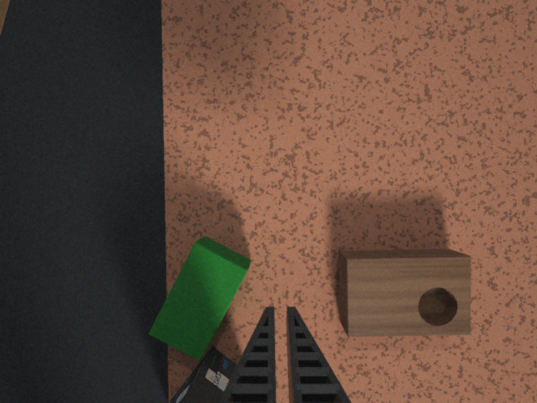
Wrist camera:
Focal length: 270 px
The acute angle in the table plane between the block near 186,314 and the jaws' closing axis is 62 deg.
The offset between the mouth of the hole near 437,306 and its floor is 0.011 metres.
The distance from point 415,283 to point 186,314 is 0.150 metres.
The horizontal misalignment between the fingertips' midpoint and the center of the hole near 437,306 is 0.105 metres.
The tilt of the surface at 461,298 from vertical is 90 deg.
